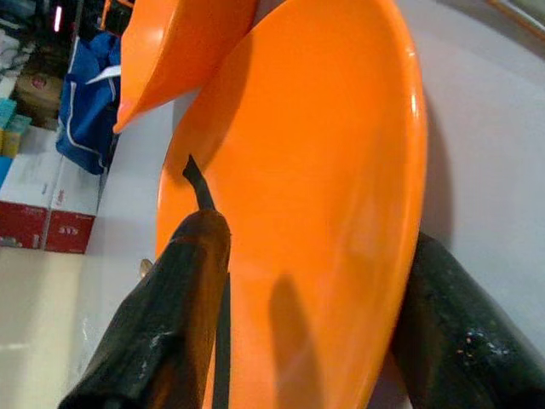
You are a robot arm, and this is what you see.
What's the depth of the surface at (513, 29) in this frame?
3.1 inches.
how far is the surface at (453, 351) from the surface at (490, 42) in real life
2.8 inches.
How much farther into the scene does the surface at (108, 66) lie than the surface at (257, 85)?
22.3 inches.
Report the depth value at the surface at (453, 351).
2.4 inches.
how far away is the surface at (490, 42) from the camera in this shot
3.2 inches.
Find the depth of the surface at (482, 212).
3.1 inches.
